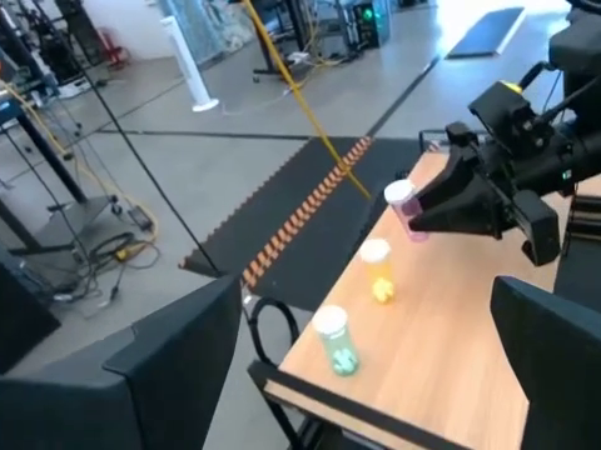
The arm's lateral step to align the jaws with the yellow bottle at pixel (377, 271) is 3.4 centimeters right.
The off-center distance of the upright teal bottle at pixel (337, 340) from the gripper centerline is 0.3 centimeters left.
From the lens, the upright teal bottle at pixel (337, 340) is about 30.7 centimeters away.
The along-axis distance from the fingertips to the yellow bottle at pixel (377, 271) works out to 23.5 centimeters.
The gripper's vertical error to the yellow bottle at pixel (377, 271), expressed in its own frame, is 10.6 centimeters down.
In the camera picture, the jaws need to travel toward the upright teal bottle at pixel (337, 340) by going down.
